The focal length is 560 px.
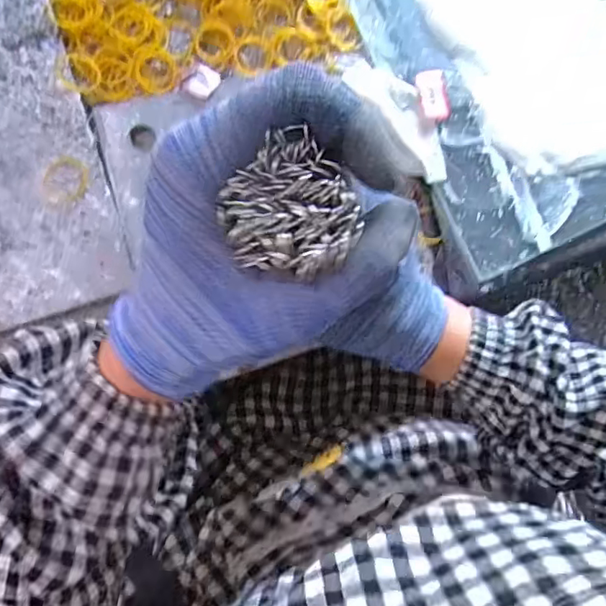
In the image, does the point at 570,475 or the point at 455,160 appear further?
the point at 455,160

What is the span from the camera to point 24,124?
1.273 ft

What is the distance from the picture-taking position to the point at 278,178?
18.0cm

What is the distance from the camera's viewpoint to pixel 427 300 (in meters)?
0.330

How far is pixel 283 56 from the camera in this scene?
16.53 inches

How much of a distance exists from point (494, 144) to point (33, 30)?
34.2 cm

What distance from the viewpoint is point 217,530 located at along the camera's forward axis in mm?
410

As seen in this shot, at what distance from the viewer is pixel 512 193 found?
42.9cm

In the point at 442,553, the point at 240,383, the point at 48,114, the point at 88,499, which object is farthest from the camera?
the point at 240,383

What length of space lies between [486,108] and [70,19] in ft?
1.016

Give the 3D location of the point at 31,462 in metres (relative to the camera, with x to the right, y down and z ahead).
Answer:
(-0.103, 0.061, 0.215)

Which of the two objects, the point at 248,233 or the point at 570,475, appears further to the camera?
the point at 570,475

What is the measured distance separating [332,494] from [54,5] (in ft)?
1.299

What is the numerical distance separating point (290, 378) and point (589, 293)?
921mm

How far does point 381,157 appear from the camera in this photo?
0.607ft

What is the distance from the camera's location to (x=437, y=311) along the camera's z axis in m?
0.328

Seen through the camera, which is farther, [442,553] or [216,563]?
[216,563]

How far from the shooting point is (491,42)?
433 millimetres

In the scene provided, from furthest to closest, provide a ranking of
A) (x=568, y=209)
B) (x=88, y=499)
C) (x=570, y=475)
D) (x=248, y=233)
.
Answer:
(x=568, y=209)
(x=570, y=475)
(x=88, y=499)
(x=248, y=233)

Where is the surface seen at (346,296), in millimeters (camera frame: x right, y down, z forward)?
(14, -2, 185)

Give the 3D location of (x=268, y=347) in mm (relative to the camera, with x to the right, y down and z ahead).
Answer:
(-12, 15, 194)

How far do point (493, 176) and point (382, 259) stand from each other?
0.919 feet

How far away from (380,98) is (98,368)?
296 mm
